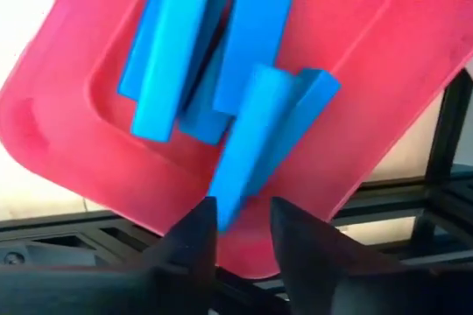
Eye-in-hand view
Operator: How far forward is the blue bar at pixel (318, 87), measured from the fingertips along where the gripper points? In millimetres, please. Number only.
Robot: 47
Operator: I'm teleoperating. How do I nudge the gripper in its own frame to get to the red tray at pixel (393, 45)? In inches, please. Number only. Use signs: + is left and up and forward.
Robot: [-3.1, 2.4, 2.2]
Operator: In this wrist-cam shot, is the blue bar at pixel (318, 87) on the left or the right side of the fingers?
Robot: right
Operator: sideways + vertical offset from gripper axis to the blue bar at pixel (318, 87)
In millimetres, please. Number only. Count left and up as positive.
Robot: [-41, 42]
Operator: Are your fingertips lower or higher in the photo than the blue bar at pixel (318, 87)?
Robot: Lower
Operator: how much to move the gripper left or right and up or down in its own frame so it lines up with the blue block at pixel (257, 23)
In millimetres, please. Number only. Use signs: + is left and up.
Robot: [-7, 68]
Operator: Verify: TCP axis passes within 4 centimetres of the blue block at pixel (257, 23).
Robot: No
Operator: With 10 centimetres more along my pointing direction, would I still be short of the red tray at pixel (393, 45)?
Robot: No
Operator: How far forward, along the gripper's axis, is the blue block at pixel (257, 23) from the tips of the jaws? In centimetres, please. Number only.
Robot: 2.9
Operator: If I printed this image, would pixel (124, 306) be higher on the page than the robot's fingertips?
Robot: No
